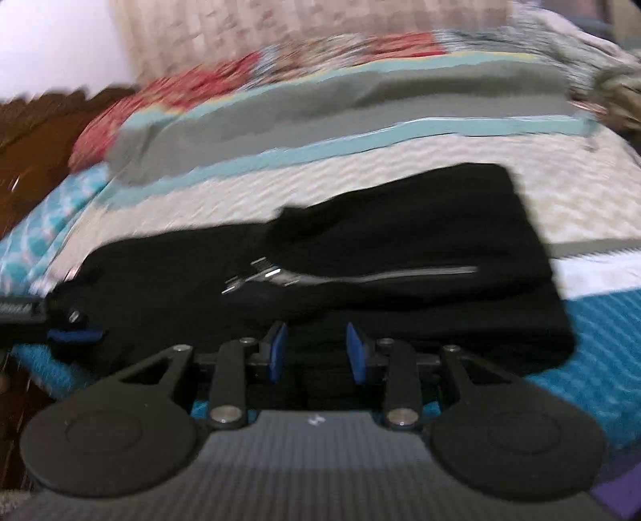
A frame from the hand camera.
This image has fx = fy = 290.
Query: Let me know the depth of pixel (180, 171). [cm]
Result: 74.0cm
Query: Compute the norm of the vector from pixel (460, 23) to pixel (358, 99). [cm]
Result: 97.5cm
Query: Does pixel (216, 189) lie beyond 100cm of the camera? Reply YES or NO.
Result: NO
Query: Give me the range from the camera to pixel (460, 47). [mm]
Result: 658mm
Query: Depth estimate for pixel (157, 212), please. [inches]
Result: 21.9in
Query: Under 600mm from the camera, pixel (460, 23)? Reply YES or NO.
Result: NO
